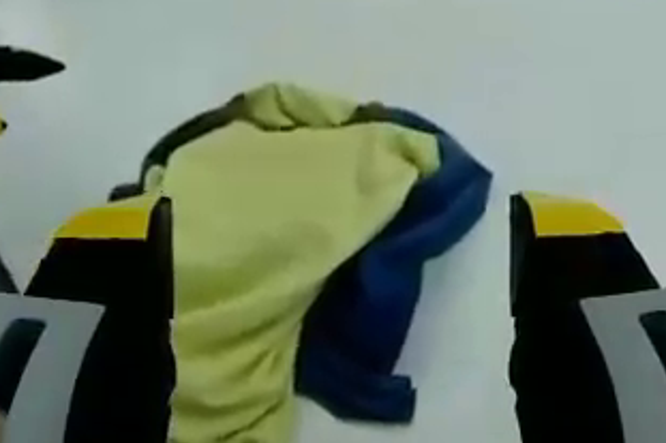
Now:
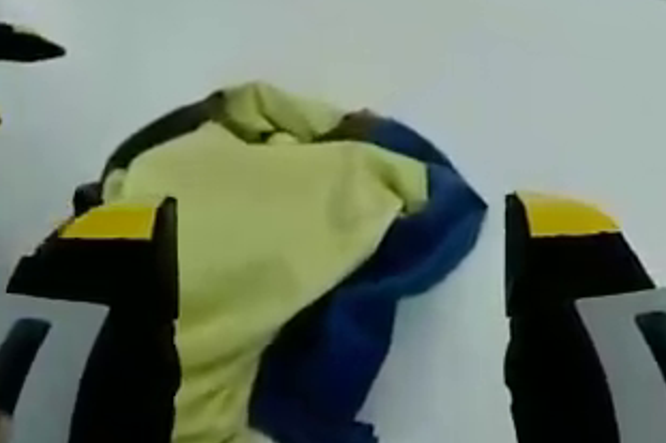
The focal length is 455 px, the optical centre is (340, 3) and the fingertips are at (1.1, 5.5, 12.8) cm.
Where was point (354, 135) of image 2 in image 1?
[371, 119]
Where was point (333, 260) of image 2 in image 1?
[363, 220]
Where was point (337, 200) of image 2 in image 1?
[361, 170]
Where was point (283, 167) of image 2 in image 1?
[310, 148]
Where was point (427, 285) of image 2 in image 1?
[444, 246]
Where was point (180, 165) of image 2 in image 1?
[214, 155]
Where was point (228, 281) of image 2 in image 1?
[264, 250]
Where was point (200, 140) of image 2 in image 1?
[229, 134]
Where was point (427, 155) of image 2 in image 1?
[436, 131]
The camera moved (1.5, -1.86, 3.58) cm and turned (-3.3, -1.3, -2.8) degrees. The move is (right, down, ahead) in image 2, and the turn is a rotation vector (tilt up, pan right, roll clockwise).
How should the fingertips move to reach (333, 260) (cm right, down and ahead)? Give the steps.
Same point in image 1: (363, 220)
Lens distortion: too large to triangulate
Estimated depth ~ 18.9 cm
Right of the camera ~ -0.4 cm
Down from the camera ~ 12.0 cm
Offset = (right, down, depth) - fingertips = (-0.4, 12.0, 18.9) - (1.1, 5.5, 12.8) = (-1.5, 6.5, 6.1) cm
Would closing now pinch that exact spot? no
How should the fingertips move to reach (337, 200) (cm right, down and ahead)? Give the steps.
Same point in image 1: (361, 170)
Lens distortion: small
Without the rotation = (361, 170) rotated by (3.3, 1.3, 2.8) degrees = (363, 142)
Parallax in y = 142 - 200 = -58 px
Pixels from centre = 142 - 3 = 139 px
Depth = (focal length * move down - pixels from centre * move ahead) / parallax = (455 * (-1.86) - 139 * 3.58) / (-58) = (-846.3 - 497.62) / (-58) = -1343.92 / (-58) = 23.2 cm
Right of the camera ~ -0.2 cm
Down from the camera ~ 10.7 cm
Offset = (right, down, depth) - fingertips = (-0.2, 10.7, 23.2) - (1.1, 5.5, 12.8) = (-1.3, 5.2, 10.4) cm
Would closing now pinch that exact spot? no
